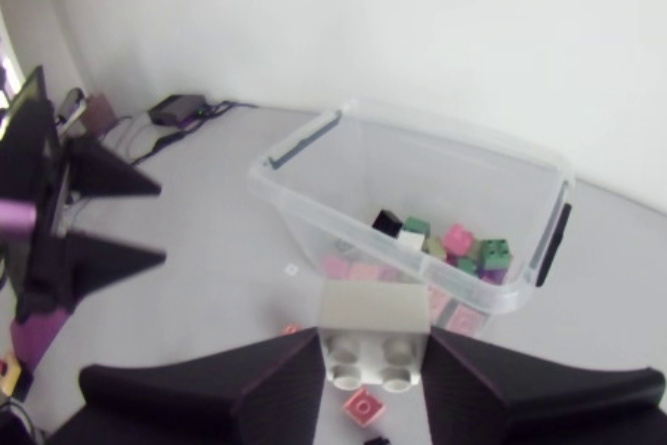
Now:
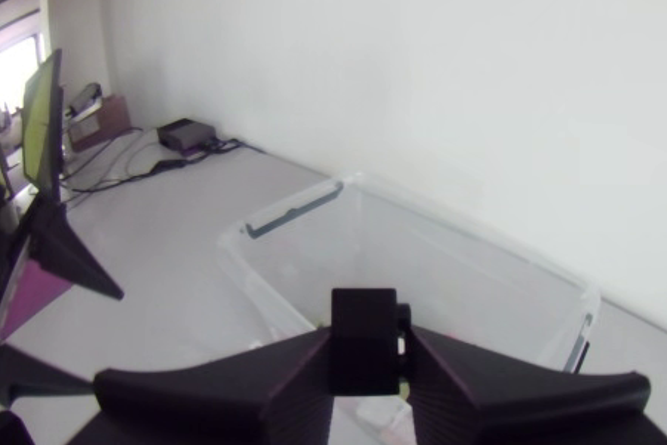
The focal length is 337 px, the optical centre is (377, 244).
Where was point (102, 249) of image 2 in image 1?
[126, 229]
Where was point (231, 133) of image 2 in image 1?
[221, 97]
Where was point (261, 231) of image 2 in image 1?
[280, 162]
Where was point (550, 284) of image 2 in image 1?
[531, 164]
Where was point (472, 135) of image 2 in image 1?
[447, 54]
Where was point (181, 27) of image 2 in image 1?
[149, 13]
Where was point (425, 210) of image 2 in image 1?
[415, 120]
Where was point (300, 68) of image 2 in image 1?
[278, 23]
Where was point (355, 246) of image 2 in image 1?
[361, 164]
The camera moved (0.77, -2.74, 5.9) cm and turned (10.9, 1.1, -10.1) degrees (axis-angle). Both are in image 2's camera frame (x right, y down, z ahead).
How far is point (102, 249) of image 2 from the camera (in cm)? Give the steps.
Match in image 1: (126, 229)
Lens distortion: too large to triangulate
Estimated depth ≈ 50.7 cm
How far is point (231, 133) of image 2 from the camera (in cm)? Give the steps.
Match in image 1: (221, 97)
Lens distortion: too large to triangulate
Estimated depth ≈ 90.5 cm
